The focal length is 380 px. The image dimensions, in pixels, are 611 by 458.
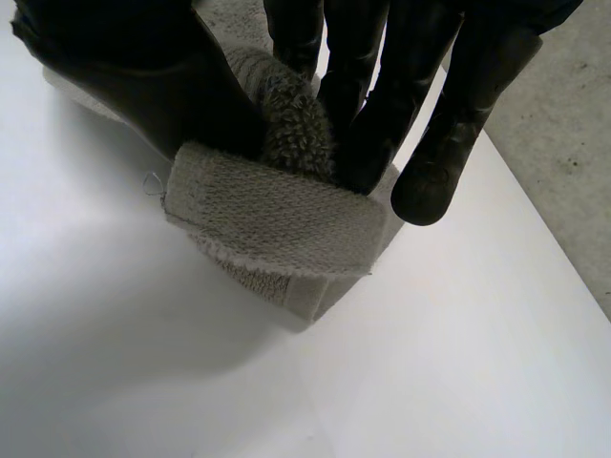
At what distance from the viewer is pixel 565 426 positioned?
1.127 feet

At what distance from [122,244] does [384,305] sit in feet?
0.599

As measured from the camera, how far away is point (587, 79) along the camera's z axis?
521 mm

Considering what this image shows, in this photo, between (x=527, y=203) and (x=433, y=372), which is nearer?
(x=433, y=372)

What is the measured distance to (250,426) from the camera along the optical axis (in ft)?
0.593

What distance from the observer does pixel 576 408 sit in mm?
370

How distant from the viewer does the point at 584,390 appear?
15.77 inches

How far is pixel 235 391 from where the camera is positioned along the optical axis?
0.185m

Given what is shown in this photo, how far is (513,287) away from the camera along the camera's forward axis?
0.416 m

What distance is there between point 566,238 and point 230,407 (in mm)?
592

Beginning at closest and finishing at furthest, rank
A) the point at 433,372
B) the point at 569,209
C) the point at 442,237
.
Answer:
the point at 433,372, the point at 442,237, the point at 569,209

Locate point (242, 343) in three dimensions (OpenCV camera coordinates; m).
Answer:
(-0.032, 0.063, 0.200)

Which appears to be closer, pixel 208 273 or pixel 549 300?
pixel 208 273

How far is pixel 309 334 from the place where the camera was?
0.228 m

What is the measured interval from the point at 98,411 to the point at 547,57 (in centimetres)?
68.0

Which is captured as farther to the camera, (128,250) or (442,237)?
(442,237)

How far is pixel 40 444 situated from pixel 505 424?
310mm

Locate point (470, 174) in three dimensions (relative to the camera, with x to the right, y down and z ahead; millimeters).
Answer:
(224, -69, 501)

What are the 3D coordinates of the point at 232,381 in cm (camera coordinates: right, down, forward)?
(-3.5, 7.8, 18.7)

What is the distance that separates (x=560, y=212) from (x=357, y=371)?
1.658ft

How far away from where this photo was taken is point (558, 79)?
1.785ft

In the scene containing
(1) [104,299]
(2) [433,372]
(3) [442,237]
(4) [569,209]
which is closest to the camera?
(1) [104,299]

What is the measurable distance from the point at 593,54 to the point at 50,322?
0.678m
